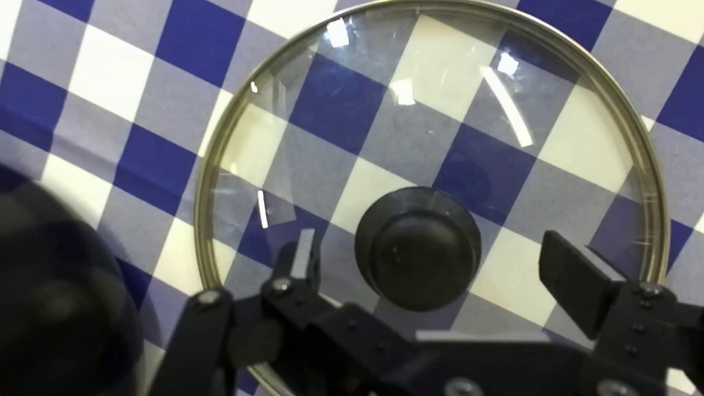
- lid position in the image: x=385, y=137
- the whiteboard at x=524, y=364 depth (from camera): No whiteboard visible
